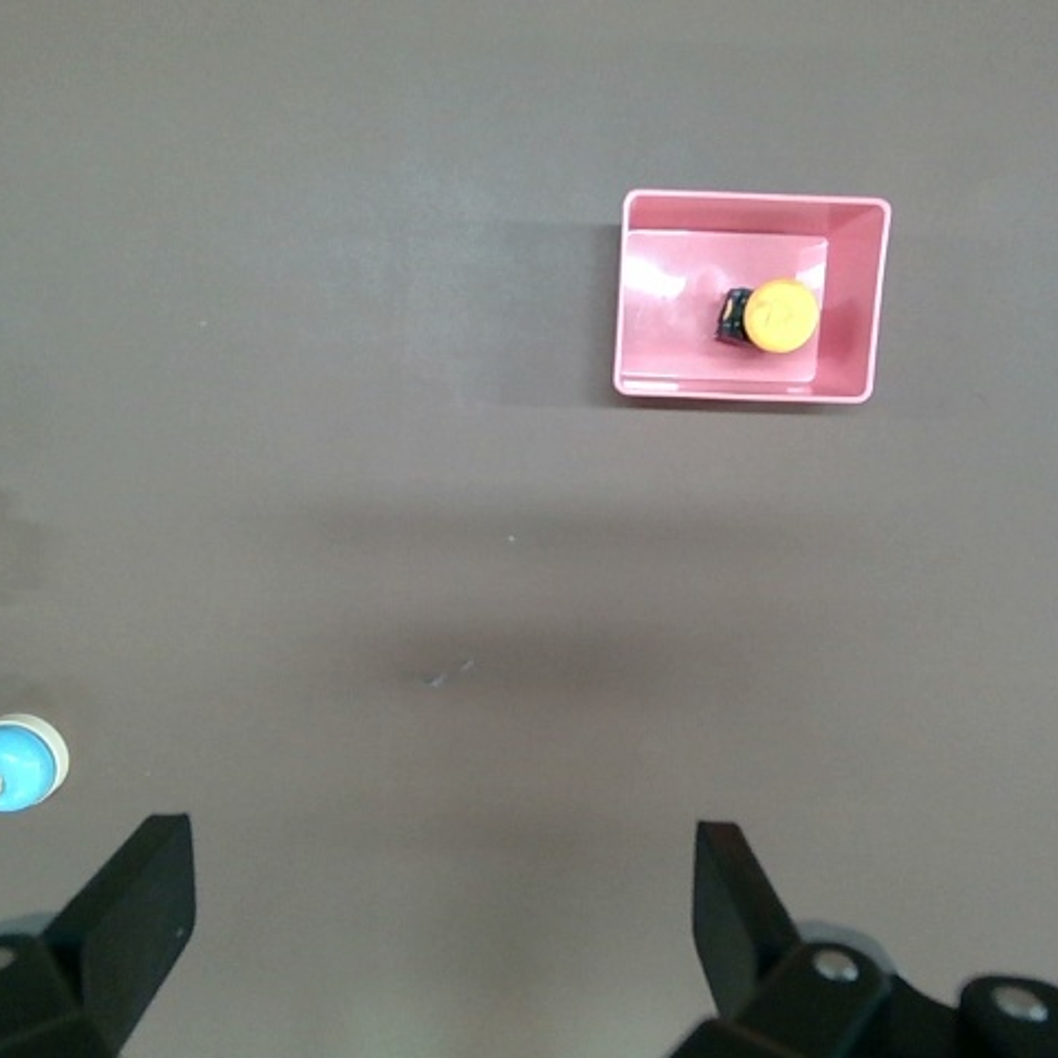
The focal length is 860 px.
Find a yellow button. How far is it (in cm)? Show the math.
Position in the image: (779, 318)
Edges: (743, 316), (816, 316)
Span in the image = 816 - 743 = 73 px
Physical span ≈ 3.9 cm
Depth = focal length * physical span / span in the image = 860 * 3.9 / 73 = 45.9 cm
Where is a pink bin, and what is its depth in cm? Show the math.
Position in the image: (691, 243)
Edges: (620, 292), (878, 303)
Span in the image = sqrt((878 - 620)^2 + (303 - 292)^2) = 258 px
Physical span ≈ 15.0 cm
Depth = focal length * physical span / span in the image = 860 * 15.0 / 258 = 50.0 cm
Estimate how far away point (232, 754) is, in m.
0.591
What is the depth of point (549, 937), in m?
0.617
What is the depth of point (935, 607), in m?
0.570
